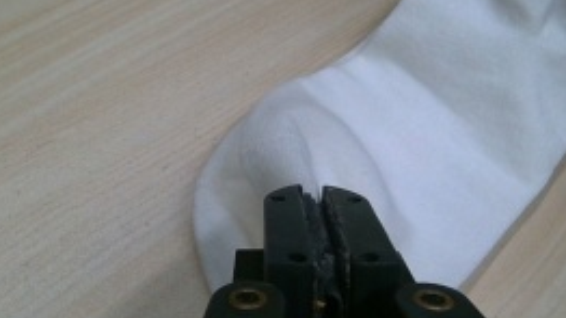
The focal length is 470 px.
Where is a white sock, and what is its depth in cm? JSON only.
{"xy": [435, 124], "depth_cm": 16.3}
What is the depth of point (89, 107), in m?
0.149
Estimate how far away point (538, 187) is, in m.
0.165
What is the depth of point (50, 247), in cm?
12.6
